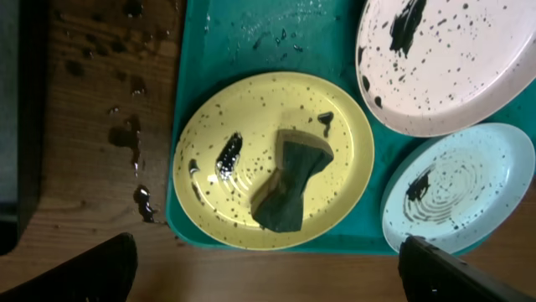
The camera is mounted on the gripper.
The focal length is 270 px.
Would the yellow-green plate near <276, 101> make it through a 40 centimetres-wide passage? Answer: yes
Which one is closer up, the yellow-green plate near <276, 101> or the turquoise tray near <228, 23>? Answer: In the depth comparison of the yellow-green plate near <276, 101> and the turquoise tray near <228, 23>, the closer one is the turquoise tray.
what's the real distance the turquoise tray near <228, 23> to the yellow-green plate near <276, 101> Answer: The real-world distance between the turquoise tray near <228, 23> and the yellow-green plate near <276, 101> is approximately 7.3 centimetres.
